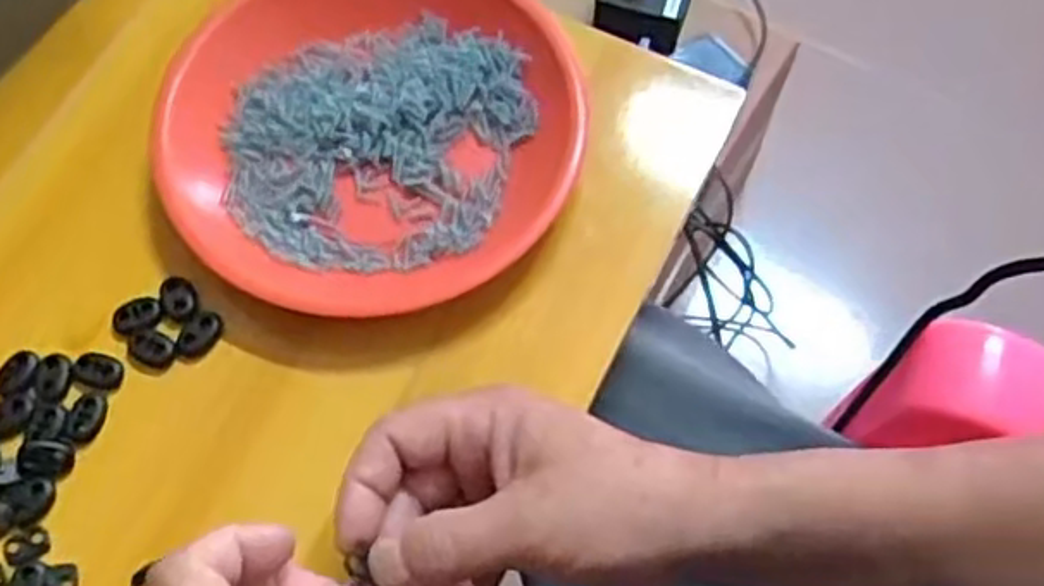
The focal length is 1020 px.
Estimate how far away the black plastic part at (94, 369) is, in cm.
44.2
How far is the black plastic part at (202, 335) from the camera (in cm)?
45.0
